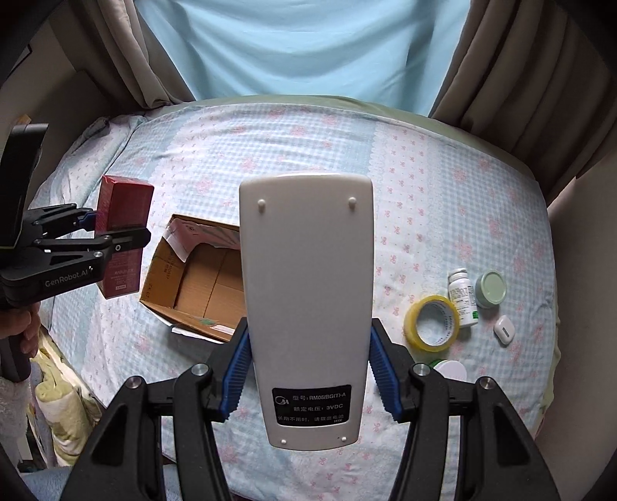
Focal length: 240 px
Query: What's the white remote's width?
Result: 53 mm.
Query: Taking depth into account, what's the distance between the tape roll near (432, 323) and the white remote near (309, 308)?
Result: 358 mm.
Query: which of the white-lidded jar and the tape roll does the camera see from farther away
Result: The tape roll.
